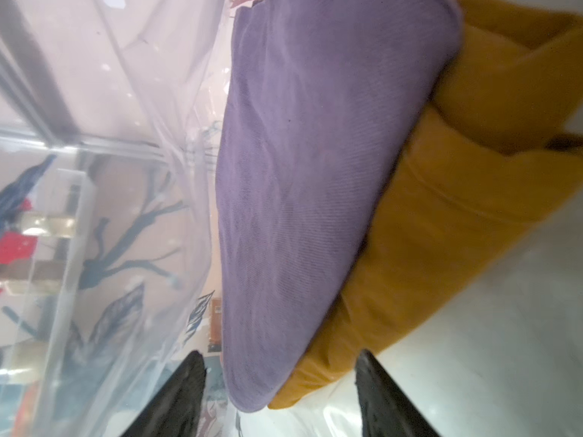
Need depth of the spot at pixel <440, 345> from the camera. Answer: 12 cm
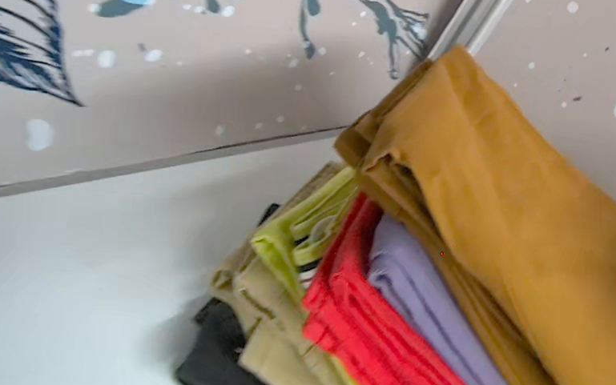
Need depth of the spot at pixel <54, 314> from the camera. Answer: 44 cm
